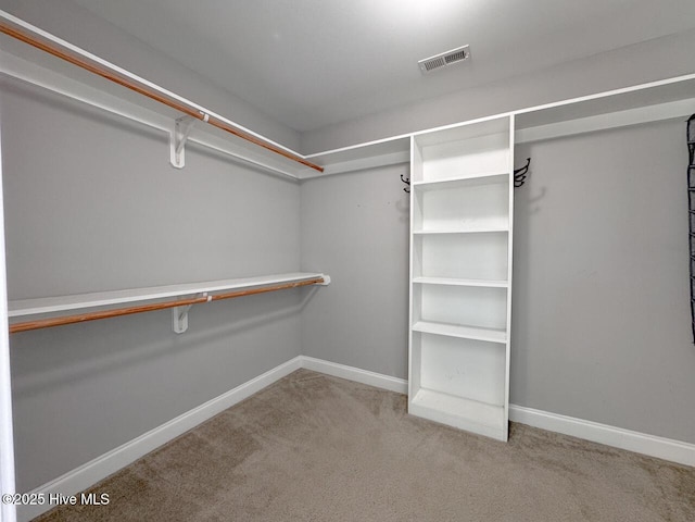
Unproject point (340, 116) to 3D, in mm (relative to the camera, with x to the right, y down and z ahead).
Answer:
(-63, -1289, 2615)

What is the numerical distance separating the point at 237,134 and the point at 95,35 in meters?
0.79

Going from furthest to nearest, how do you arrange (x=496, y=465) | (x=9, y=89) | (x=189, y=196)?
(x=189, y=196)
(x=496, y=465)
(x=9, y=89)

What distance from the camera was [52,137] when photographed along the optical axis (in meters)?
1.38

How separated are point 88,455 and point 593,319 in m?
2.97

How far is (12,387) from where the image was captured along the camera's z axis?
1263mm

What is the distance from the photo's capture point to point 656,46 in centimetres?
168

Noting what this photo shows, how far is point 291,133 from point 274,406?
2425 mm

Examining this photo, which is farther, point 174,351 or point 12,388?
point 174,351

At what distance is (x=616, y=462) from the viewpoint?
166 centimetres

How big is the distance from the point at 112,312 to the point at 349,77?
2.00 meters

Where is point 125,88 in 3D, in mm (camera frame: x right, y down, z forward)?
(-1100, -853, 1446)

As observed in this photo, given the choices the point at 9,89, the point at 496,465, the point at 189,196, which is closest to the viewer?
the point at 9,89

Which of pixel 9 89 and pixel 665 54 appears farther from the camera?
pixel 665 54

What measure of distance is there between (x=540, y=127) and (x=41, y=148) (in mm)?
2775

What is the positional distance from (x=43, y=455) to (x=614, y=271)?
3200 mm

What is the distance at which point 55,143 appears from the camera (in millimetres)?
1393

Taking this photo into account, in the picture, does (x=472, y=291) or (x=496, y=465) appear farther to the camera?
(x=472, y=291)

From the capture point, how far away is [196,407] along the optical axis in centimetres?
199

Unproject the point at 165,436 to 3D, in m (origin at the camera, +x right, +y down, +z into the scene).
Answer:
(-1.12, 1.08, 1.80)

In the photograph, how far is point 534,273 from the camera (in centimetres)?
200

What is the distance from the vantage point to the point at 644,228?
5.66 feet

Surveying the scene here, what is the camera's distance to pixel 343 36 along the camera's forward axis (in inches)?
65.2
